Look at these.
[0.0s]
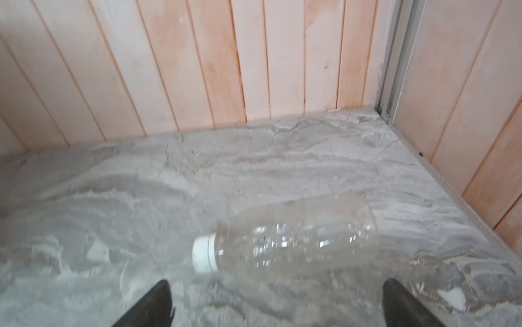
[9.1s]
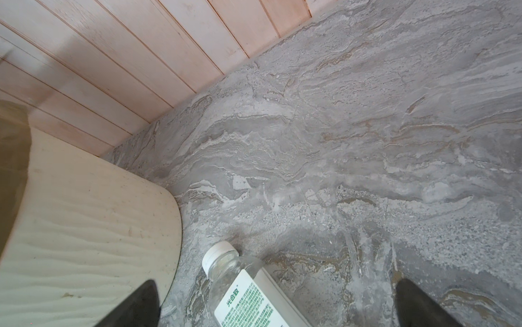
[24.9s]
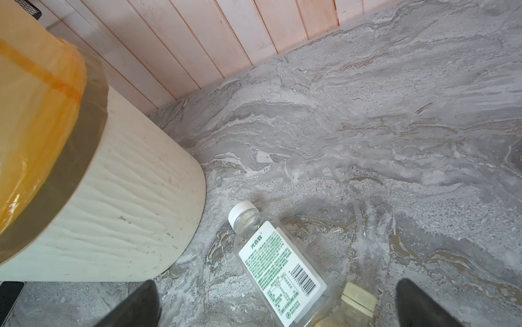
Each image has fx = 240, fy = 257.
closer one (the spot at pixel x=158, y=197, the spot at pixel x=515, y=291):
the spot at pixel x=515, y=291
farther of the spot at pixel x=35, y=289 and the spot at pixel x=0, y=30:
the spot at pixel x=35, y=289
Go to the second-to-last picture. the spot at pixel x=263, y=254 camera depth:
28.8 centimetres
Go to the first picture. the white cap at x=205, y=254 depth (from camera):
21.5 centimetres
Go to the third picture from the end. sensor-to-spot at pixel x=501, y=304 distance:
19.5 centimetres
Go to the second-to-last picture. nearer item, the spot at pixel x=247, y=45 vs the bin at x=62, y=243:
the bin at x=62, y=243
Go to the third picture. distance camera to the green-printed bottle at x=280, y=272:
26.0 centimetres
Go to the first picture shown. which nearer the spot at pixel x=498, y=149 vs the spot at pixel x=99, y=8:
the spot at pixel x=498, y=149
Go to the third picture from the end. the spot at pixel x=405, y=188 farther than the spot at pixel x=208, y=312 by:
7.3 centimetres
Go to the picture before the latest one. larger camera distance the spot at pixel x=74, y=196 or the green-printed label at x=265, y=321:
the spot at pixel x=74, y=196
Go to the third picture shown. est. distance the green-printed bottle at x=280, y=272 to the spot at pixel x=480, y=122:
28.2 centimetres
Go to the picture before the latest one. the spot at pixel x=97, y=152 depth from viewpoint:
64.8 centimetres
